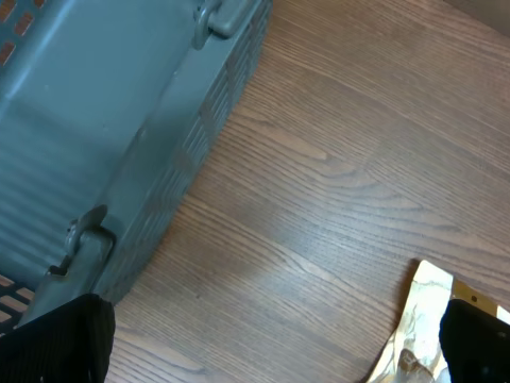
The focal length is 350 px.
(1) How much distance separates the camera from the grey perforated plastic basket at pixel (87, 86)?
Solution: 39.3 cm.
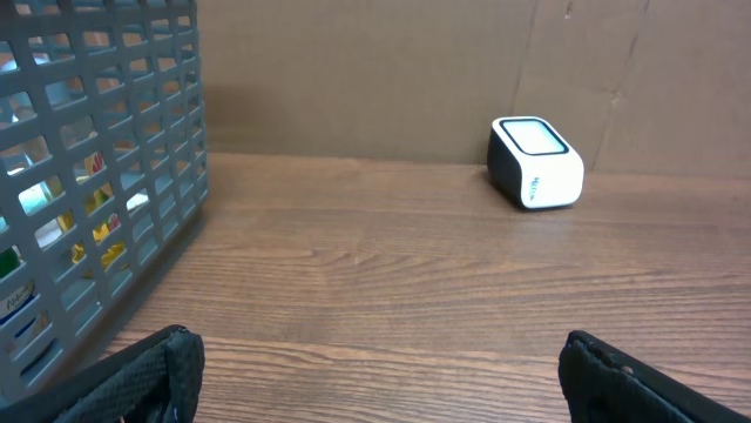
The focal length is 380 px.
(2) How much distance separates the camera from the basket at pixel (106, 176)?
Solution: 24.9 cm.
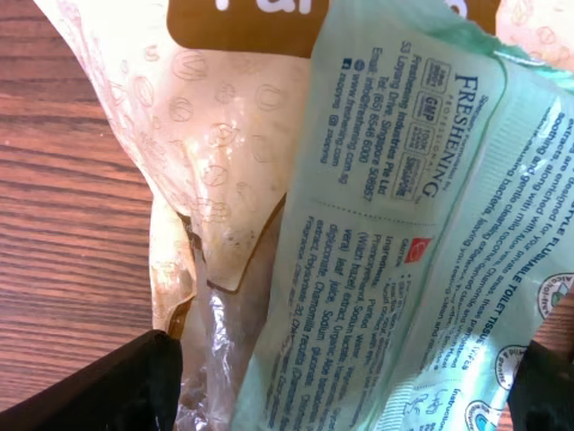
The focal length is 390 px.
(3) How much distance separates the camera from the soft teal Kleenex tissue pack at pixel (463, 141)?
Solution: 7.3 cm.
